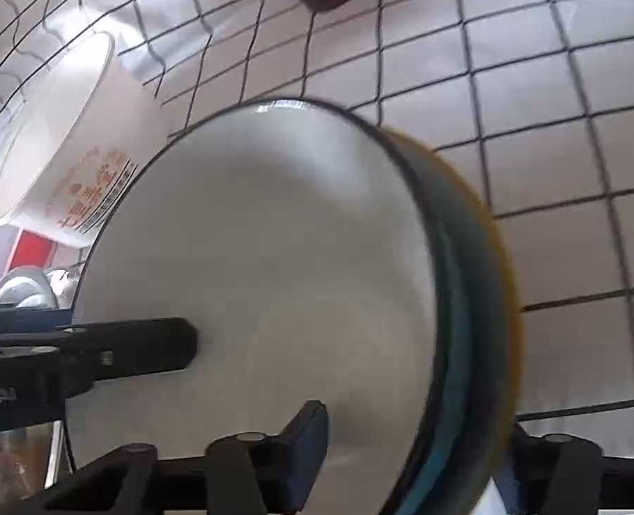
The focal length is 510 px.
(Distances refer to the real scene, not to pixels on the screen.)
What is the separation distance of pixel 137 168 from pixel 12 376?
0.214 m

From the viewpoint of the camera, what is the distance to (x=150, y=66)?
0.395 metres

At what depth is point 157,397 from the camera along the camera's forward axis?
0.539 ft

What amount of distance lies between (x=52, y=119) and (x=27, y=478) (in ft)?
0.850

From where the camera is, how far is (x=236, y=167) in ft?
0.516

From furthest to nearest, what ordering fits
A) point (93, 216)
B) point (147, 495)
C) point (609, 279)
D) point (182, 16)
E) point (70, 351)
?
point (182, 16) > point (93, 216) > point (609, 279) > point (70, 351) > point (147, 495)

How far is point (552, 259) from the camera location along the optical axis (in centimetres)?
17.9

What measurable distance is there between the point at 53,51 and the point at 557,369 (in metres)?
0.479

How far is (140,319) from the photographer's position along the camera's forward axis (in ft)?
0.559

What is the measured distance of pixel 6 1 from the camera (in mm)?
396

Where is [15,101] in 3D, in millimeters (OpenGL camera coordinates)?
(-329, 168, -473)

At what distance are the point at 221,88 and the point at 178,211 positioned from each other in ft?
0.650

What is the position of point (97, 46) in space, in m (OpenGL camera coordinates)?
(-0.158, 0.146, -0.320)

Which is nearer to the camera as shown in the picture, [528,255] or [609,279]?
[609,279]

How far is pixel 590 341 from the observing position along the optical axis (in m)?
0.161

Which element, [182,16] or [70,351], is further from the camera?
[182,16]

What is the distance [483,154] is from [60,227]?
0.828ft

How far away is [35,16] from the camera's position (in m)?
0.399

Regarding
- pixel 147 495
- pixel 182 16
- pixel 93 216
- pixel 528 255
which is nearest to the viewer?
pixel 147 495

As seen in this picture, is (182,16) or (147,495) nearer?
(147,495)

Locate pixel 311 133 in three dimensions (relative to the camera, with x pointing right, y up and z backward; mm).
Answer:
(-2, 32, -134)

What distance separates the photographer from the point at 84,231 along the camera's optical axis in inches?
12.36

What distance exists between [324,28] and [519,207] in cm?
18.4
